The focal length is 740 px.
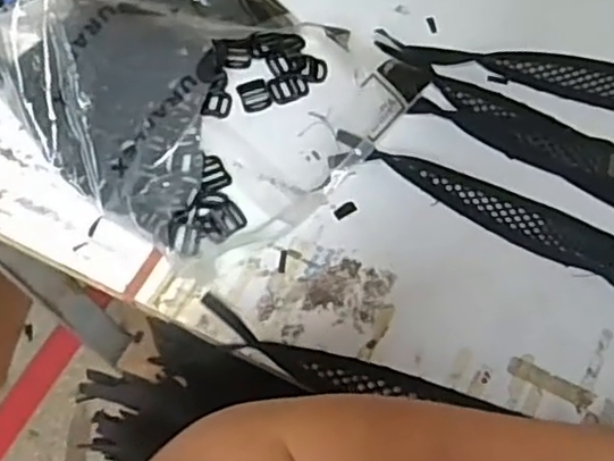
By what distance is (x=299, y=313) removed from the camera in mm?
585

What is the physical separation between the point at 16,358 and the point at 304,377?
926 millimetres

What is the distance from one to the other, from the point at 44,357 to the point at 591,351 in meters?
1.051

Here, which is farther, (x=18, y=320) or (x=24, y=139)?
(x=18, y=320)

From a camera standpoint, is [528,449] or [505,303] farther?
[505,303]

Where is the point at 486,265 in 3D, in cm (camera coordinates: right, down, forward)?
(14.8, 2.8, 59.1)

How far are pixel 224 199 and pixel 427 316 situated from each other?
0.196 meters

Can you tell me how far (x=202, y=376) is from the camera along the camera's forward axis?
0.604 m

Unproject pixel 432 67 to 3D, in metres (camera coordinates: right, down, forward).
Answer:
(0.118, -0.151, 0.673)

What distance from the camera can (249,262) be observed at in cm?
60.8

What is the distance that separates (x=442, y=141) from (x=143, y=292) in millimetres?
286

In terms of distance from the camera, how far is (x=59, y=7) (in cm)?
62.3

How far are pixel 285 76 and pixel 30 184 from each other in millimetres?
237

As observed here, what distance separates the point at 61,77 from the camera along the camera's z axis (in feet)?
2.055

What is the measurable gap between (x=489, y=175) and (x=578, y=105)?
113 mm

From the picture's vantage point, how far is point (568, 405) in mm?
542

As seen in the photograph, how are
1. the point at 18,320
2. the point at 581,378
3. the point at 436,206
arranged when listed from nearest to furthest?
the point at 581,378 < the point at 436,206 < the point at 18,320

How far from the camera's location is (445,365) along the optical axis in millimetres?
563

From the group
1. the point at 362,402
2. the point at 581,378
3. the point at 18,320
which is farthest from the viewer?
the point at 18,320

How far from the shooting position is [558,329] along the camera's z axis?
56.8cm

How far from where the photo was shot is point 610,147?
62.1 cm

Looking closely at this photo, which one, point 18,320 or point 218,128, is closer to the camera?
point 218,128

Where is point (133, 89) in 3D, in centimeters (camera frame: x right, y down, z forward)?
(-14.7, -12.2, 65.2)
